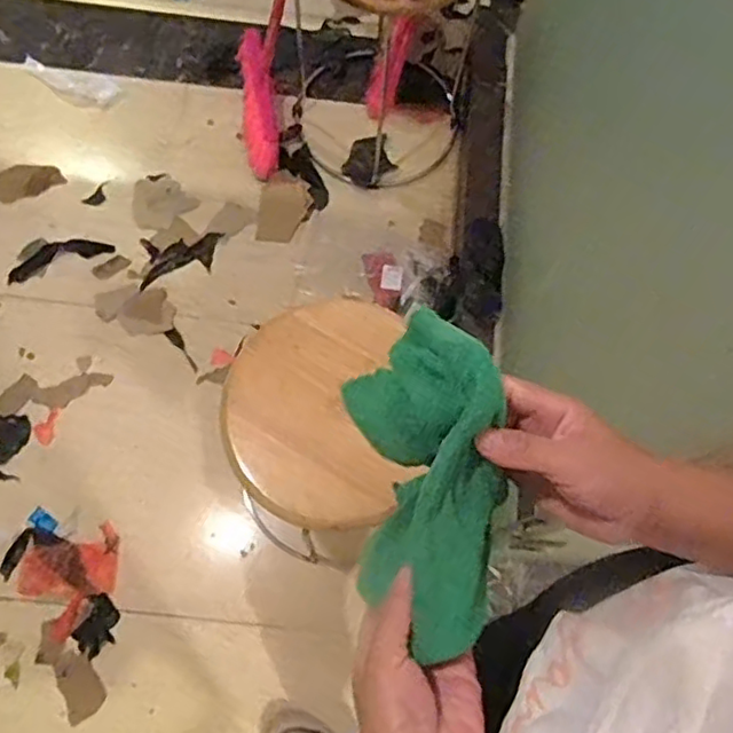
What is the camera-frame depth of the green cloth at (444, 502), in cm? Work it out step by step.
Edges: (422, 305), (448, 662)
True size parallel to the image plane ≈ 20.0 cm
Size in the image = √((448 − 422)² + (662 − 305)²) = 358 px
Focal length ≈ 700 px
Distance from the camera = focal length × true size ÷ size in the image = 700 × 20.0 ÷ 358 = 39.1 cm
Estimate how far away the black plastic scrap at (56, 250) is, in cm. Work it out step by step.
Edges: (6, 281), (115, 246)
True size parallel to the image plane ≈ 21.8 cm
Size in the image = √((115 − 6)² + (281 − 246)²) = 114 px
Distance from the camera = focal length × true size ÷ size in the image = 700 × 21.8 ÷ 114 = 133.9 cm
